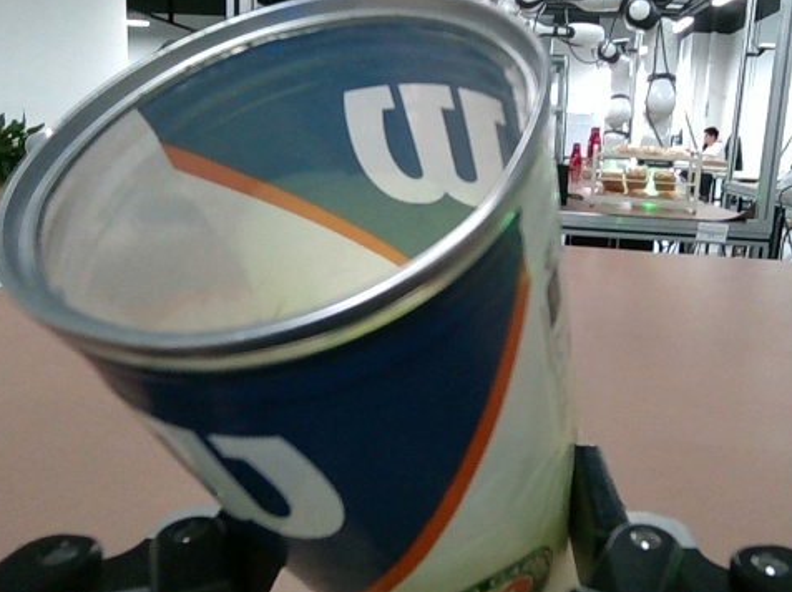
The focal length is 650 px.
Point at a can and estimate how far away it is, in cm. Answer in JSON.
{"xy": [354, 296], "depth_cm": 6.8}
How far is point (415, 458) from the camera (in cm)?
8.3
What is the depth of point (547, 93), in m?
0.086
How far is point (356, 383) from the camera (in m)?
0.073
